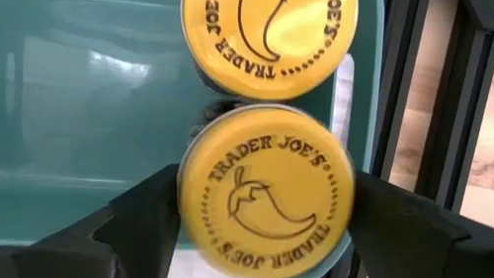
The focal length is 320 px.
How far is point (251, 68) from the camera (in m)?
0.09
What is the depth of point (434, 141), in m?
0.22
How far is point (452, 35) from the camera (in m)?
0.21
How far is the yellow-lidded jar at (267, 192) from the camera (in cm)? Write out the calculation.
Physical size ≈ 4.8 cm
Endpoints: (179, 186), (353, 198)
Size in pixels = √((353 − 179)² + (198 − 186)²) = 174 px
Depth = focal length × physical size / size in pixels = 320 × 4.8 / 174 = 8.8 cm
